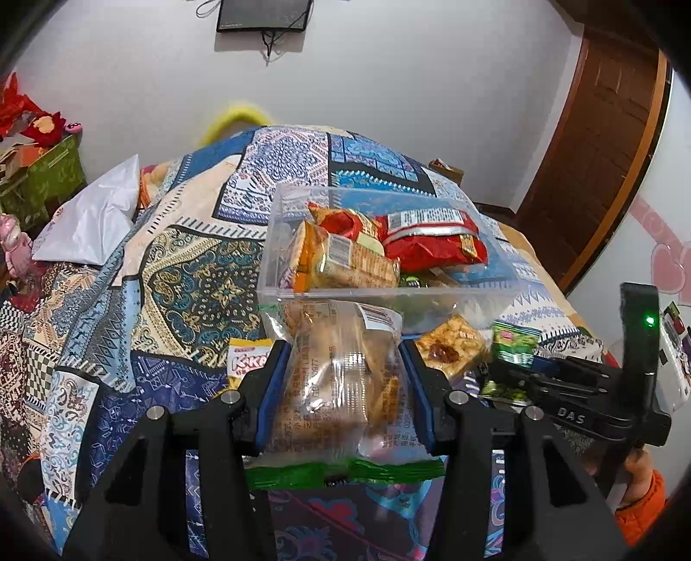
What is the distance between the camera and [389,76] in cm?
104.8

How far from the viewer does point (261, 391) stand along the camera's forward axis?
7.6cm

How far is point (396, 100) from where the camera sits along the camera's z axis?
1162 mm

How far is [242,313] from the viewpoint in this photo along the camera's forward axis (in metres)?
0.247

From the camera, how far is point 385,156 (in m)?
0.525

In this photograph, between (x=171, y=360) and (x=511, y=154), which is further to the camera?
(x=511, y=154)

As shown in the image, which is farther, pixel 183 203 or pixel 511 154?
pixel 511 154

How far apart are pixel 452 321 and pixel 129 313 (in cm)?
34.4

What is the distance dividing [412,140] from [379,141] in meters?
0.204

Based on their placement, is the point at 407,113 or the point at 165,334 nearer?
the point at 165,334

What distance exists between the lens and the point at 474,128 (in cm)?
135.7

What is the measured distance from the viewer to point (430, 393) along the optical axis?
0.077 m

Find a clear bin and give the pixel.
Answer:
[389, 298]

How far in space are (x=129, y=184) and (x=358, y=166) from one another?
642 millimetres

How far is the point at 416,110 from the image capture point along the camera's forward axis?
1.221 meters

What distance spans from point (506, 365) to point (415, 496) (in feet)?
0.415

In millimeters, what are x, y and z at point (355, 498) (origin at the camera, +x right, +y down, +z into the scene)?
(6, 148, 134)

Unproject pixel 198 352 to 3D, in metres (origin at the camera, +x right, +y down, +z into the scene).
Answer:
(-0.137, 0.068, 0.212)
